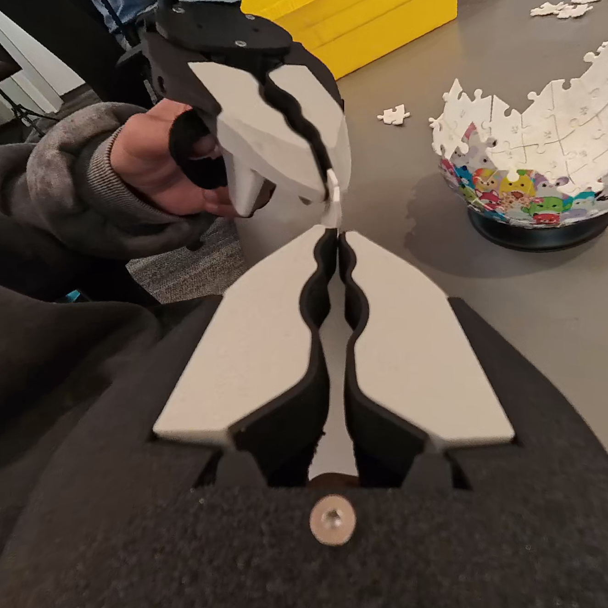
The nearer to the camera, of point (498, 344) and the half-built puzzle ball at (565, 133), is point (498, 344).
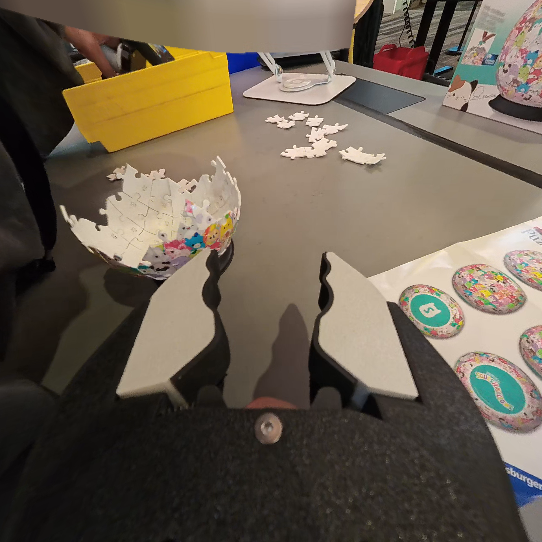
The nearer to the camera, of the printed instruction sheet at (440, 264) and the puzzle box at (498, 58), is the printed instruction sheet.
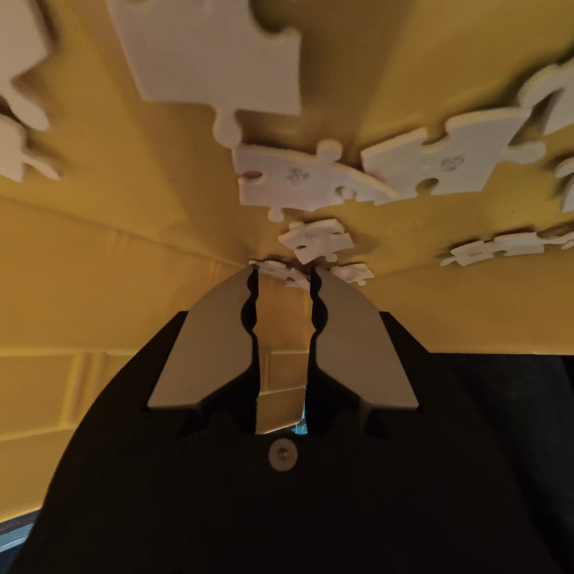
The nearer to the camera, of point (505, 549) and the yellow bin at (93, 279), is point (505, 549).
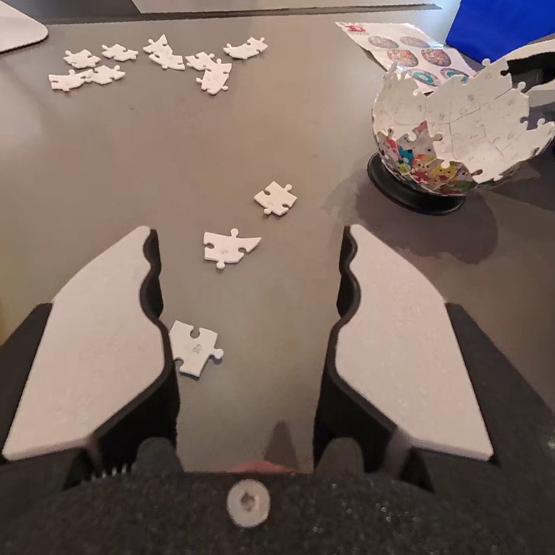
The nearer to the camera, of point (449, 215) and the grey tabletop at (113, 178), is the grey tabletop at (113, 178).
